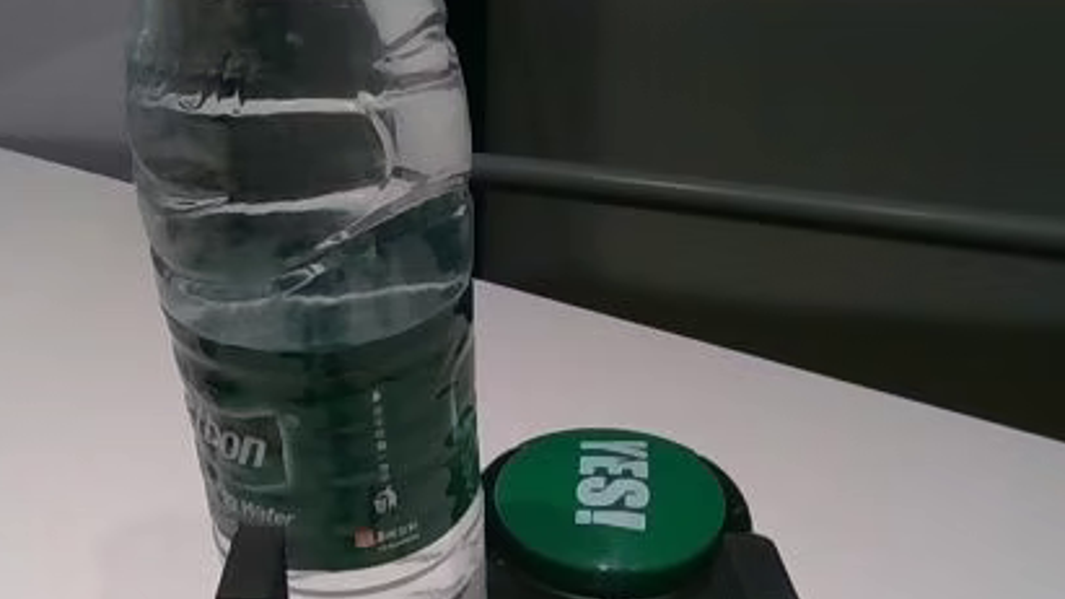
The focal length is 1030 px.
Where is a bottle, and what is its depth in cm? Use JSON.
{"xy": [299, 105], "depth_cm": 16.4}
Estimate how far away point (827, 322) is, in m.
0.89
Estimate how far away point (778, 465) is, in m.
0.34
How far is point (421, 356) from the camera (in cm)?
19.3
